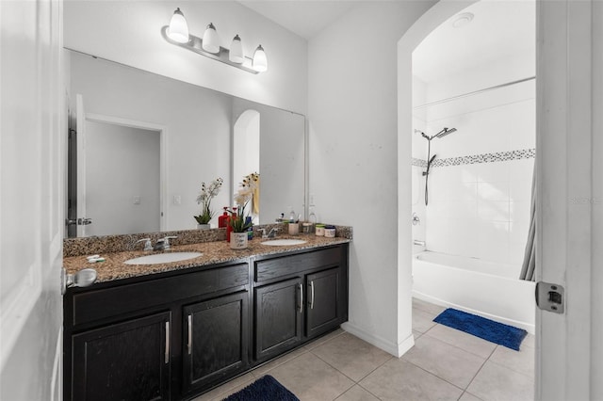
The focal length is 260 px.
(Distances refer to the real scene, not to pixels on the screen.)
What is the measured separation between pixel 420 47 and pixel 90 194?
10.7ft

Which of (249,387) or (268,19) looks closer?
(249,387)

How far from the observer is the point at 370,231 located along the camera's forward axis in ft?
7.12

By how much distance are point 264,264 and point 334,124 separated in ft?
4.74

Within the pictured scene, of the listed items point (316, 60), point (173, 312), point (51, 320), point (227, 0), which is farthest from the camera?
point (316, 60)

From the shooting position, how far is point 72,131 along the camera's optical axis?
4.98ft

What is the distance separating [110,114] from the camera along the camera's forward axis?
1672 mm

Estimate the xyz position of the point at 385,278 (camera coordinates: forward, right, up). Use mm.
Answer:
(2055, 661, -609)

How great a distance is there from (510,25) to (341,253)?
8.46 ft

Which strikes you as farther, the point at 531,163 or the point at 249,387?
the point at 531,163

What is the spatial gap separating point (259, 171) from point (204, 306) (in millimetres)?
1297

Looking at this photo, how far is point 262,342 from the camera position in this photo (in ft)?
5.73

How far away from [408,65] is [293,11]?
1.12m

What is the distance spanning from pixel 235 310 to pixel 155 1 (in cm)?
211

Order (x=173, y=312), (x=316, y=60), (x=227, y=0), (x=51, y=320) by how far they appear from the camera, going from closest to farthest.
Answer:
1. (x=51, y=320)
2. (x=173, y=312)
3. (x=227, y=0)
4. (x=316, y=60)

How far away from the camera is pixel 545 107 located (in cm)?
55

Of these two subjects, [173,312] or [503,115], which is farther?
[503,115]

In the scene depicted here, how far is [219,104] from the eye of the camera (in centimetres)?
213

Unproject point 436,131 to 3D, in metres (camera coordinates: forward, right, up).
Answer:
(3.64, 1.88, 0.96)

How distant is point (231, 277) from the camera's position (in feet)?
5.22

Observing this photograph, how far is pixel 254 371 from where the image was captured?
69.5 inches

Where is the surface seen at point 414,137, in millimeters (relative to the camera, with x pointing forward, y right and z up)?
(3566, 1532, 852)

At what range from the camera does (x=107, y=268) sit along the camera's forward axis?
50.3 inches
